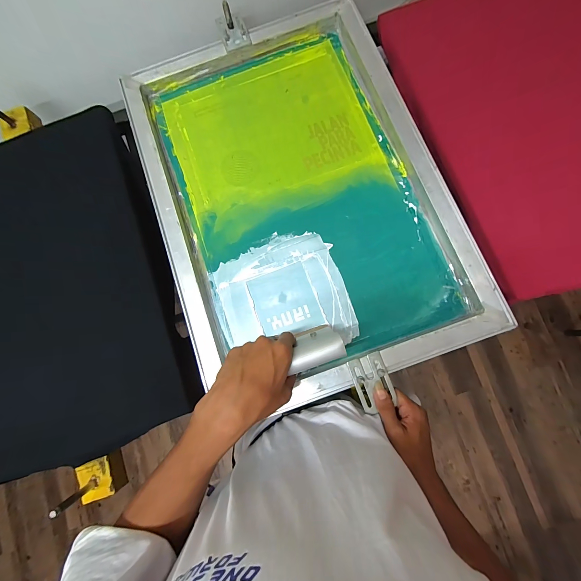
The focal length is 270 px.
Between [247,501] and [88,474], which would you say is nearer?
[247,501]

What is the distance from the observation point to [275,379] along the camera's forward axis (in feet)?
0.916

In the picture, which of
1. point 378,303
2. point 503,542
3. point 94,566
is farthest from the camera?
point 503,542

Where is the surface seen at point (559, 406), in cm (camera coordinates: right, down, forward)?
(118.7, 51.3, 119.9)

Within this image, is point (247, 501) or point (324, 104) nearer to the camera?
point (247, 501)

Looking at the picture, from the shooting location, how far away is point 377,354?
40.6 centimetres

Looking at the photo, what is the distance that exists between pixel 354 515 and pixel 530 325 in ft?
4.899

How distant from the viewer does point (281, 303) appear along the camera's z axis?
17.86 inches

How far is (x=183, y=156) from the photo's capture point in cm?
51.6

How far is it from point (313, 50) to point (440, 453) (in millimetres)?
1523

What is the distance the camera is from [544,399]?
119.4 centimetres

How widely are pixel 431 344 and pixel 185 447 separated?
34.3cm

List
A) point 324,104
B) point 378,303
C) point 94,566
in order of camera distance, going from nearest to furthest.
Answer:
point 94,566 < point 378,303 < point 324,104

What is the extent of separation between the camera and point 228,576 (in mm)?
166

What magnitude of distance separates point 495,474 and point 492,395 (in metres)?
0.336

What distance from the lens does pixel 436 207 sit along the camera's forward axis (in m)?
0.438

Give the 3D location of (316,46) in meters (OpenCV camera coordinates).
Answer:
(0.051, -0.479, 0.538)

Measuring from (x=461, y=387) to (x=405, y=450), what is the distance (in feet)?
3.695

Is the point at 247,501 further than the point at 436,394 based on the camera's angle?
No

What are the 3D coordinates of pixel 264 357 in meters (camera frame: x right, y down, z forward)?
(-0.027, 0.070, 0.286)

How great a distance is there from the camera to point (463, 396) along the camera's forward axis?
124.0 cm

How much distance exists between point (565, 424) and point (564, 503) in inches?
13.14

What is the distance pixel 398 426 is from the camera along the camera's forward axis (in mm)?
355
